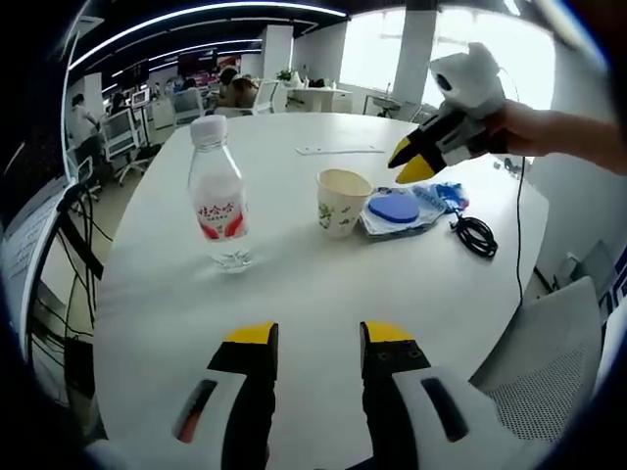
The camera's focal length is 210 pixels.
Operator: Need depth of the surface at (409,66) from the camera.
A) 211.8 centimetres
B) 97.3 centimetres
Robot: A
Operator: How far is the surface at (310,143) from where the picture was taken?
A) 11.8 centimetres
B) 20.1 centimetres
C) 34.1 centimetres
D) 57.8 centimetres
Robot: D
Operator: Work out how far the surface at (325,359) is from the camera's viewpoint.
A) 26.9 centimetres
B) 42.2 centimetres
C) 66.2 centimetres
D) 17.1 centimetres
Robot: D
